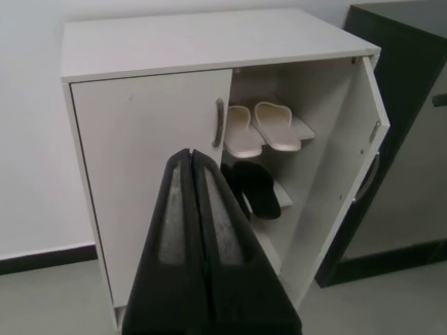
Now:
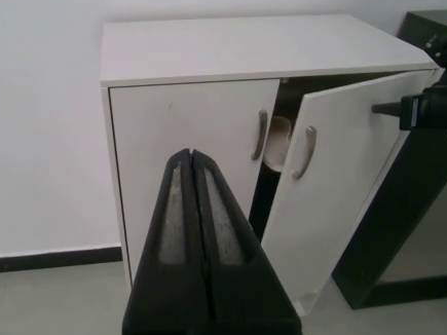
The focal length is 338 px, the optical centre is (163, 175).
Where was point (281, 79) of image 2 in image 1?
[233, 69]
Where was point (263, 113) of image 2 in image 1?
[220, 102]
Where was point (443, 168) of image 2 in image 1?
[389, 147]
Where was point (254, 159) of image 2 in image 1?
[215, 147]
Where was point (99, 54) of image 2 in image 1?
[61, 54]
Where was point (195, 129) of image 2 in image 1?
[157, 121]
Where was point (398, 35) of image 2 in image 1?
[343, 27]
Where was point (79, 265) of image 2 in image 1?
[56, 266]
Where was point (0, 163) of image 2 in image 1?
out of view
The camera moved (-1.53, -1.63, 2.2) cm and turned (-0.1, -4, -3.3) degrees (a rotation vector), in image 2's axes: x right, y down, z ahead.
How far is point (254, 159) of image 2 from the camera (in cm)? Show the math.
Same point in image 1: (215, 147)
Lens distortion: small
Without the rotation = (215, 147) rotated by (0.1, 4, 3.3) degrees = (241, 150)
Disparity in x = 241 - 254 = -13 px
Pixels from centre = 241 - 163 = 78 px
Depth = (focal length * move right - pixels from centre * move ahead) / disparity = (338 * (-1.53) - 78 * 2.2) / (-13) = (-517.14 - 171.6) / (-13) = -688.74 / (-13) = 53.0 cm
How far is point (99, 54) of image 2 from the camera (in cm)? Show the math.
Same point in image 1: (61, 54)
Lens distortion: small
Without the rotation = (61, 54) rotated by (0.1, 4, 3.3) degrees = (93, 51)
Disparity in x = 93 - 99 = -6 px, too small to triangulate
Estimated depth ~ 65.9 cm
